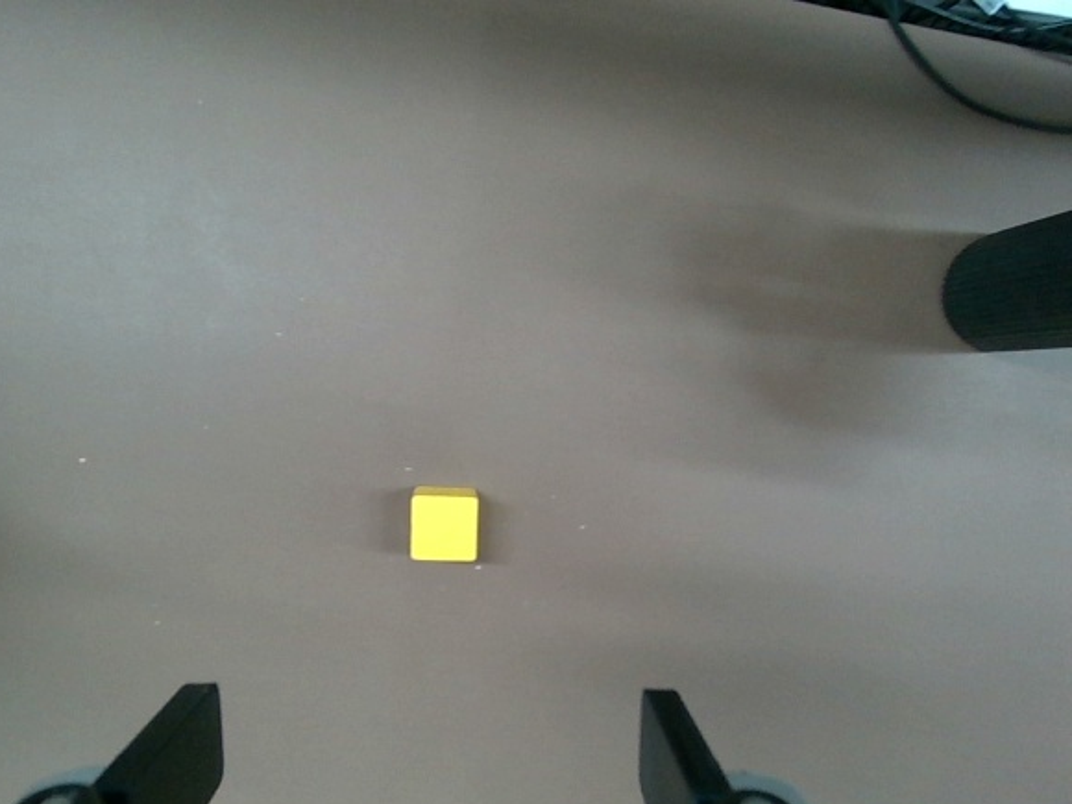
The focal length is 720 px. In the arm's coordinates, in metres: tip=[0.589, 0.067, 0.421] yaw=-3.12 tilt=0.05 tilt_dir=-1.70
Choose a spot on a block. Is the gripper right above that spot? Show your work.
Block: at (442, 523)
Spot straight below the gripper: (462, 493)
Error right in the picture ≈ -0.015 m
Error up in the picture ≈ -0.022 m
Picture right, in the arm's axes = (cos(yaw), sin(yaw)) = (cos(-3.12), sin(-3.12)) = (-1.000, -0.022)
Picture up, in the arm's axes = (-sin(yaw), cos(yaw)) = (0.022, -1.000)
Move = error right * picture right + error up * picture up = -0.015 * (-1.000, -0.022) + (-0.022) * (0.022, -1.000) = (0.015, 0.022) m
Goal = tip + move = (0.589, 0.067) + (0.015, 0.022) = (0.604, 0.089) m
Distance to move = sqrt(0.015^2 + 0.022^2) = 0.027 m
Lined up (within 0.02 m)? 0.027 >= 0.02, so no
